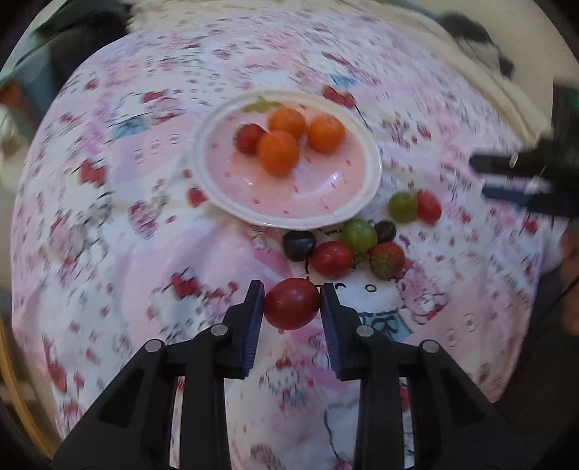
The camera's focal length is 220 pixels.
[INFO] pixel (208, 250)/pixel (240, 393) closer to camera: pixel (240, 393)
[INFO] pixel (241, 113) camera range: 24cm
[INFO] pixel (294, 377) camera distance: 12cm
[INFO] nearer the camera, pixel (118, 146) or pixel (463, 118): pixel (118, 146)
[INFO] pixel (168, 73) distance from viewpoint: 26cm
